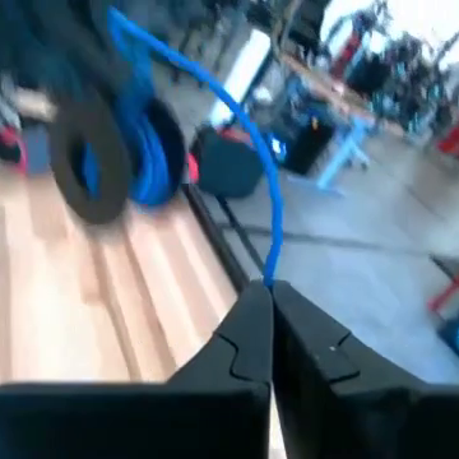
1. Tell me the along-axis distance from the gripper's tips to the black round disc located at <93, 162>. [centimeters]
11.1 centimeters
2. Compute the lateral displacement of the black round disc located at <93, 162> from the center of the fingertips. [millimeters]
left: 79 millimeters
